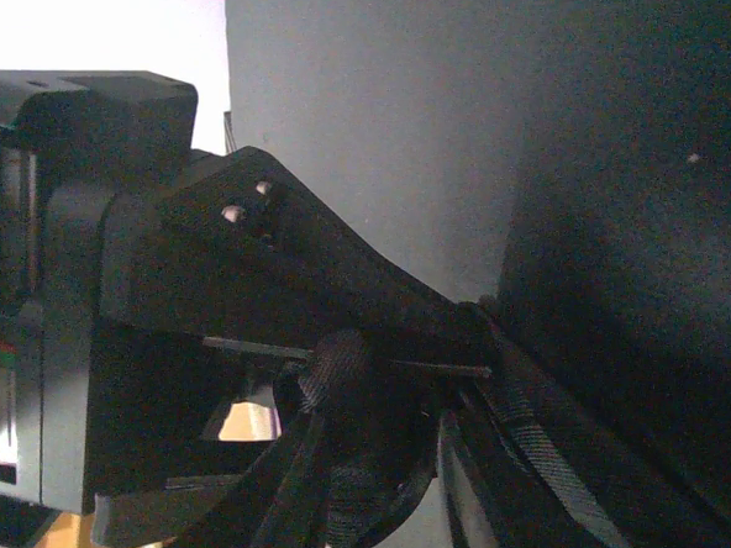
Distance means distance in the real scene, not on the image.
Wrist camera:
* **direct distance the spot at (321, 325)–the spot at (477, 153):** 2.2 inches
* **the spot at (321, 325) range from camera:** 3.6 inches
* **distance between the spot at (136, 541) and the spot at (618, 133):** 4.9 inches
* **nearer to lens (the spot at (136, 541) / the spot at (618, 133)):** The spot at (618, 133)
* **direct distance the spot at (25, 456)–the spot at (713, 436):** 4.7 inches
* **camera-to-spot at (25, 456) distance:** 3.7 inches
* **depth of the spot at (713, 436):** 2.7 inches
